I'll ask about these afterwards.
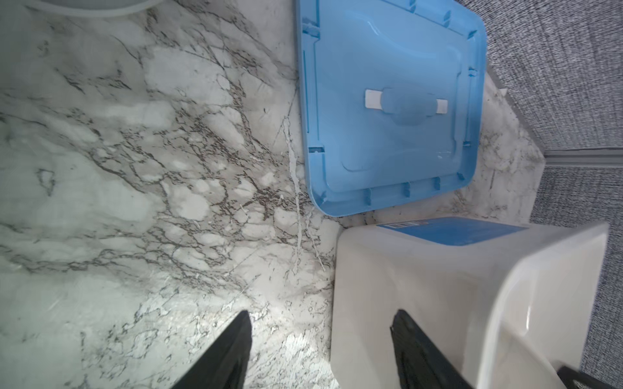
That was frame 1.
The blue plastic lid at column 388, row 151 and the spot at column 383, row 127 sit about 1.2 inches from each other.
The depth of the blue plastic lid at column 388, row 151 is 11.3 inches.
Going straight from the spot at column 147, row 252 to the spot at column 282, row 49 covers 8.0 inches.
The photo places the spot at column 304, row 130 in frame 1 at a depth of 8.5 inches.
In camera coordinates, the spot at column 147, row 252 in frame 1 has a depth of 6.8 inches.
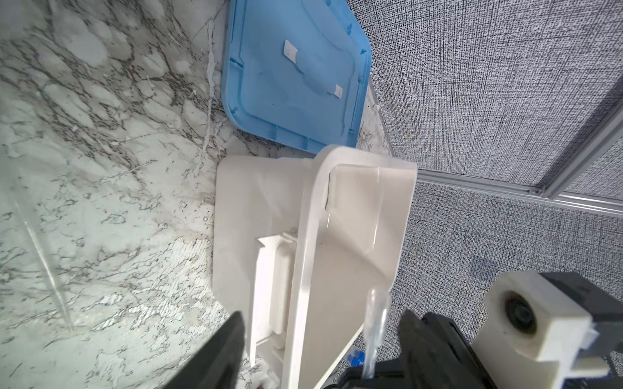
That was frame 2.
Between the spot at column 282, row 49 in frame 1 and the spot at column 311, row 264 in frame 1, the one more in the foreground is the spot at column 282, row 49 in frame 1.
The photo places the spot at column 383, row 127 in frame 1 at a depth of 10.9 inches.
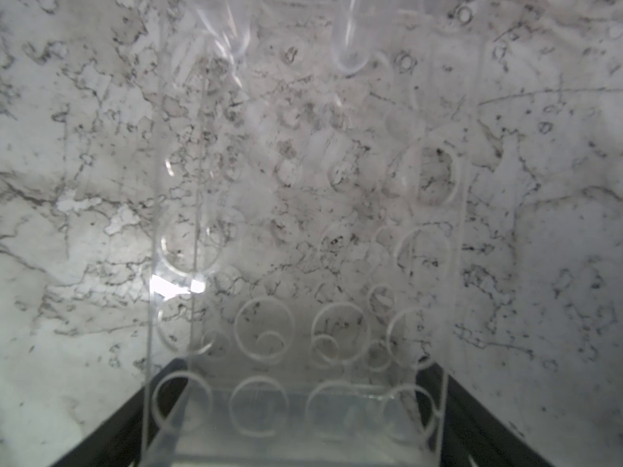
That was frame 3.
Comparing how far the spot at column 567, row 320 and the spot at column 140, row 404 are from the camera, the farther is the spot at column 567, row 320.
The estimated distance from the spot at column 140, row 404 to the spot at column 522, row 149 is 5.8 inches.
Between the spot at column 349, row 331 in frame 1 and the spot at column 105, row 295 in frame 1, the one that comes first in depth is the spot at column 105, row 295 in frame 1.
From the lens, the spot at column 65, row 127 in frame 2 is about 6.5 inches away.
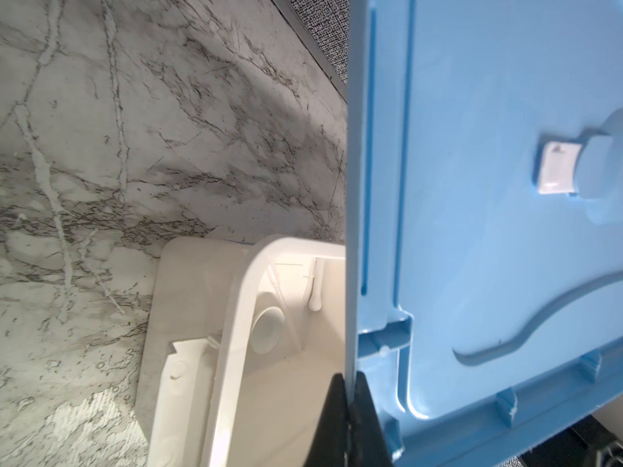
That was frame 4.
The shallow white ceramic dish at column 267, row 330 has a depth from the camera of 16.3 inches.
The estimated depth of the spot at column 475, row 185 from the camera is 3.5 inches.
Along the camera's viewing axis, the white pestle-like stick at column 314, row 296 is 19.2 inches out.
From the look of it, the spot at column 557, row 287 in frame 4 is 4.7 inches from the camera.
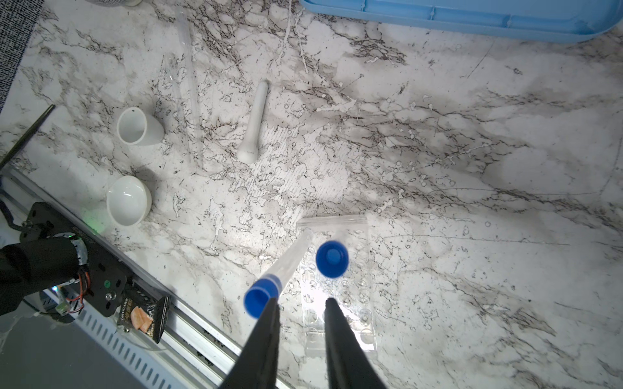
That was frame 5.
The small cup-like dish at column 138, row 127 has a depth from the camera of 11.3 inches.
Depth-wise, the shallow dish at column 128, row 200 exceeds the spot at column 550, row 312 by 3.1 inches.
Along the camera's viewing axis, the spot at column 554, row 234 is 8.8 inches out.
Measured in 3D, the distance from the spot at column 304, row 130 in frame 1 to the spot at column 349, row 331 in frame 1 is 8.3 inches.
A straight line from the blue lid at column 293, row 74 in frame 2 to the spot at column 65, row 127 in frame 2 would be 10.1 inches long.
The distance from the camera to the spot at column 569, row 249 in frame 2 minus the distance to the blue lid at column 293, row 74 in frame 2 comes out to 12.2 inches.
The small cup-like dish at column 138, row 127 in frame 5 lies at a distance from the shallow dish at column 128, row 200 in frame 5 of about 3.8 inches.
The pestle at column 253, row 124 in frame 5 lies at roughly 10.6 inches from the camera.
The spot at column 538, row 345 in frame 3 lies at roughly 4.2 inches from the camera.
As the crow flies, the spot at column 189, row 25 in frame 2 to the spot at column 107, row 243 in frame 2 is 8.3 inches.
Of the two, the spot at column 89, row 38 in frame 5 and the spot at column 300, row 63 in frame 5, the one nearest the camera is the spot at column 300, row 63 in frame 5.
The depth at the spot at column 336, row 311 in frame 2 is 13.3 inches.
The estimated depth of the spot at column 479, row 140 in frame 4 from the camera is 3.3 inches.
